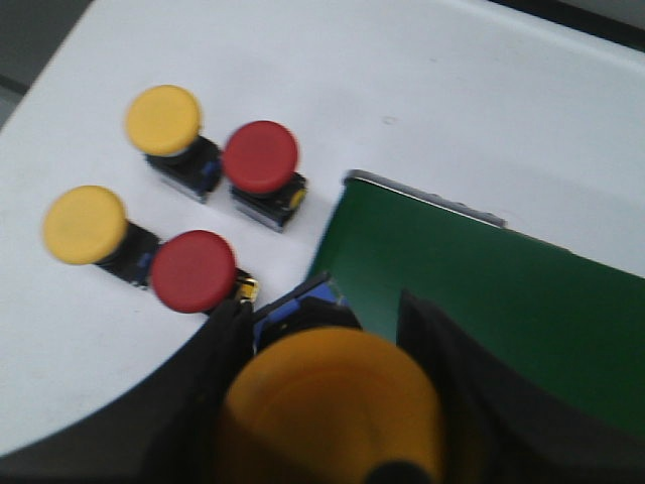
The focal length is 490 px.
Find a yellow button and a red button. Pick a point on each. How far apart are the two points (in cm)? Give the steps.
Yellow button: pixel (86, 224), depth ~ 22.8 cm
Red button: pixel (194, 269), depth ~ 22.2 cm
Offset in the image plane ~ 5.5 cm
Depth offset = 22.8 - 22.2 = 0.6 cm
Total distance = sqrt(offset in the image plane**2 + depth offset**2) = sqrt(5.5**2 + 0.6**2) = 5.5 cm
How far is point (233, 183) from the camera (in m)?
0.238
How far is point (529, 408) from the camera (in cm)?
7.4
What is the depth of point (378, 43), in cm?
34.9
